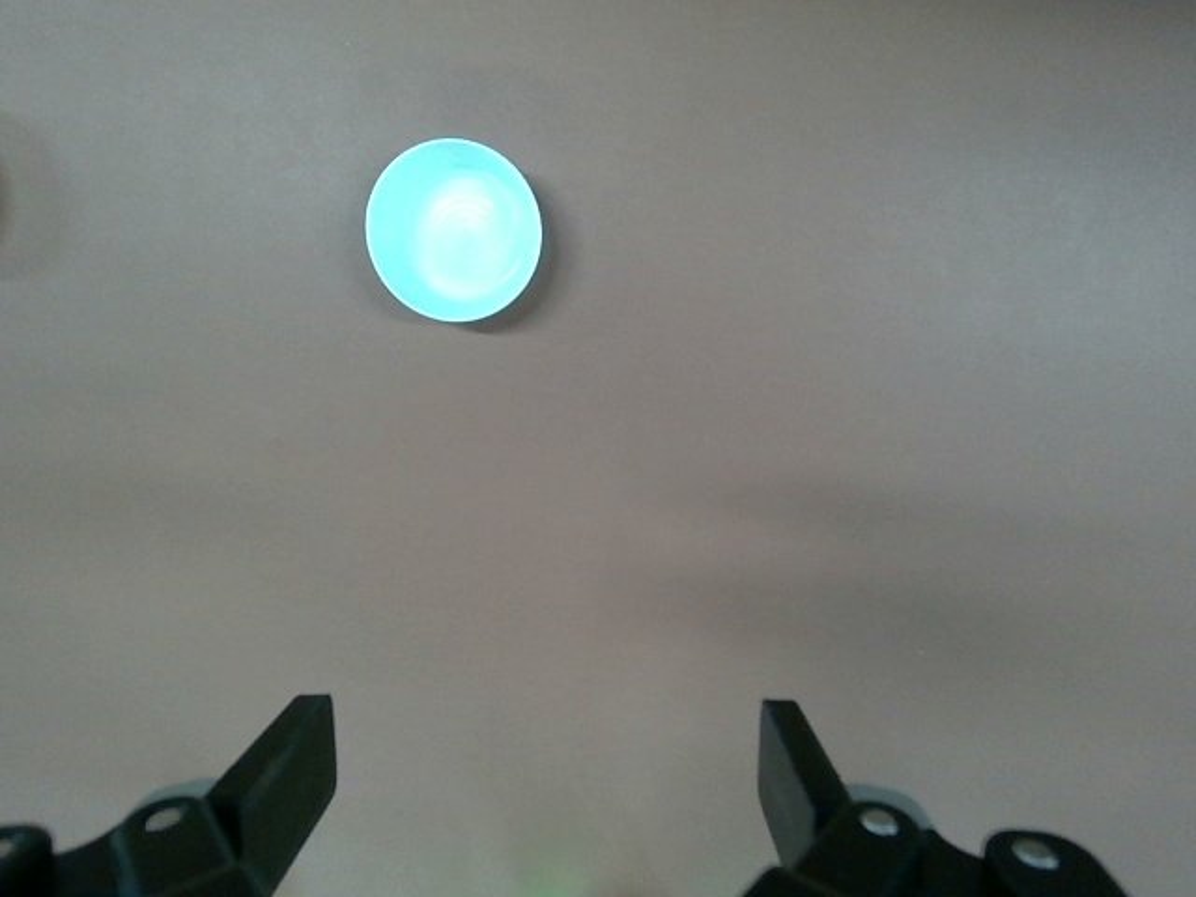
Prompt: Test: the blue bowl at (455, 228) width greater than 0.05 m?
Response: yes

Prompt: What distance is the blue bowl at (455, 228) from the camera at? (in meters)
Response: 0.527

